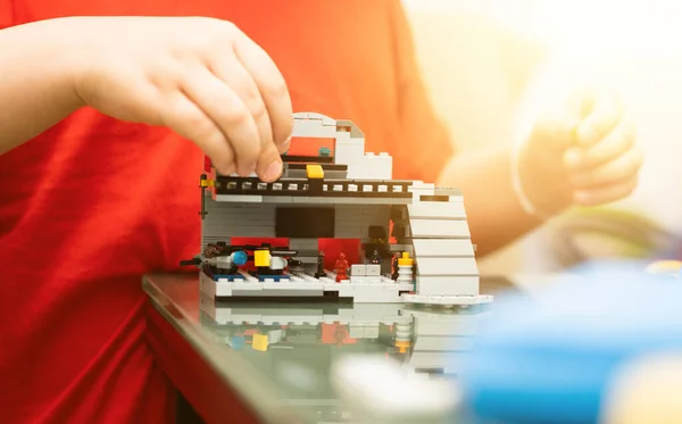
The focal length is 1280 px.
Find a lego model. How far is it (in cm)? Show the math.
Pixel: (337, 213)
Edges: (200, 215), (471, 242)
Apparent span = √((471 − 200)² + (242 − 215)²) = 272 px
Actual span ≈ 16.2 cm
Distance = focal length × actual span / apparent span = 1280 × 16.2 / 272 = 76.2 cm
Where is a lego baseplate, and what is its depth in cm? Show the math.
Pixel: (329, 290)
Edges: (201, 285), (492, 297)
Apparent span = √((492 − 201)² + (297 − 285)²) = 291 px
Actual span ≈ 16.8 cm
Distance = focal length × actual span / apparent span = 1280 × 16.8 / 291 = 73.9 cm
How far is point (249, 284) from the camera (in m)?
0.73
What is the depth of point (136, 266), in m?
0.87
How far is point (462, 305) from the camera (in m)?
0.71
